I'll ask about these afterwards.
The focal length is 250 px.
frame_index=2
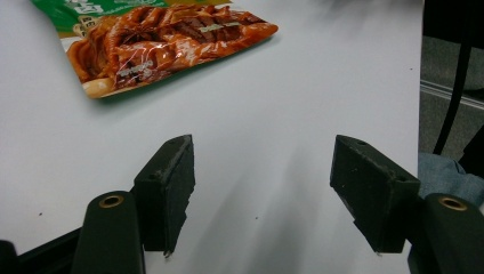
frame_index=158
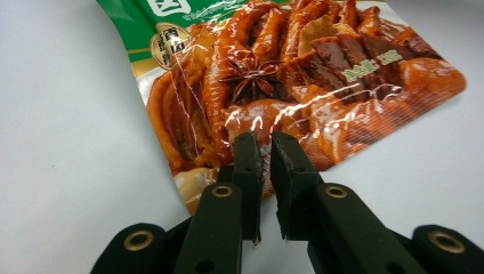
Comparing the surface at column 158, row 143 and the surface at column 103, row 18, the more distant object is the surface at column 103, row 18.
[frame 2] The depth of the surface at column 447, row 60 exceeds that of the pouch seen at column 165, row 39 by 1.188 m.
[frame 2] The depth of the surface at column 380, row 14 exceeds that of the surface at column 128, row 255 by 0.216 m.
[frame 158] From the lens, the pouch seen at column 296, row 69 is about 0.135 m away.
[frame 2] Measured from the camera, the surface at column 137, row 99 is 0.178 m away.
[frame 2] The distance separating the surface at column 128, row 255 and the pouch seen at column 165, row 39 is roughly 0.185 m.
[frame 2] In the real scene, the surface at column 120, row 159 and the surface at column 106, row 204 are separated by 0.092 m, point to point.
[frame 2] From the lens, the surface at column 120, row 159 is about 0.149 m away.
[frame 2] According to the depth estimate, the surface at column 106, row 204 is 0.065 m from the camera.
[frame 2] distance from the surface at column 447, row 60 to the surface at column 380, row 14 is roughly 1.535 m
